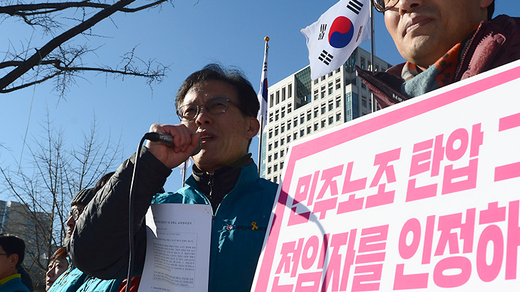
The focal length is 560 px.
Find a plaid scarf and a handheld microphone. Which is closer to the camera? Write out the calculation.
Plaid scarf: pixel (440, 65), depth ≈ 99.5 cm
Handheld microphone: pixel (166, 139), depth ≈ 117.4 cm
Comparison: 99.5 < 117.4
Closer to the camera: plaid scarf
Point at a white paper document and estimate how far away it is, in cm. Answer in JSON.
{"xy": [170, 271], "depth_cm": 112.2}
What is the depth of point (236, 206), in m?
1.295
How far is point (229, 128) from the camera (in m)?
1.415
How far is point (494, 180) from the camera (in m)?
0.740
